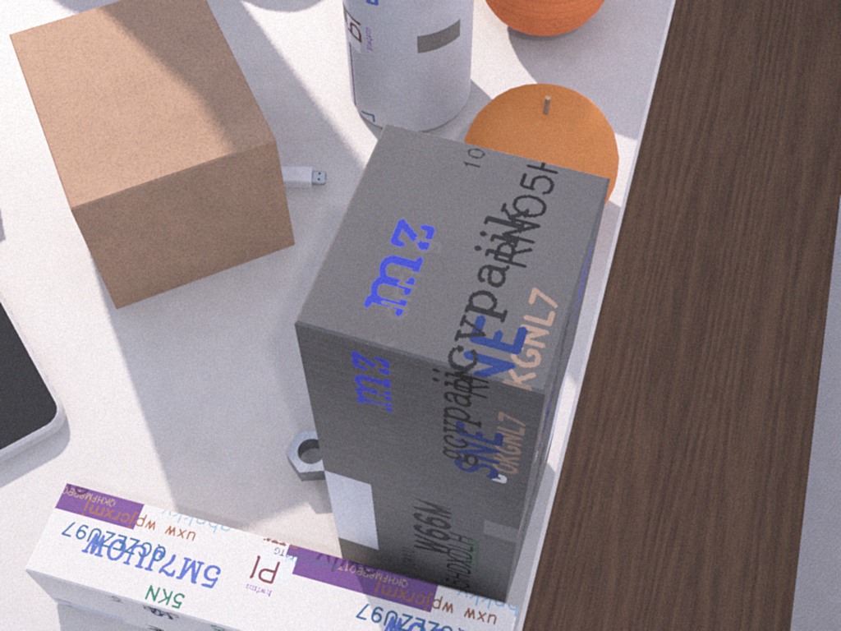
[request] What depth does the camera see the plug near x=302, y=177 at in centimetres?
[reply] The depth is 56 centimetres.
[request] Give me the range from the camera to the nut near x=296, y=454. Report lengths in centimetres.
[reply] Somewhere near 48 centimetres.
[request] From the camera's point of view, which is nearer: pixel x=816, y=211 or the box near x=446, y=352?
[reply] The nearer one is the box near x=446, y=352.
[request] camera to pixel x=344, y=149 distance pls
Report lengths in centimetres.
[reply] Roughly 58 centimetres from the viewpoint.
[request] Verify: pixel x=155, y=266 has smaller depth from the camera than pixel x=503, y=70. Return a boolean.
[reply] true
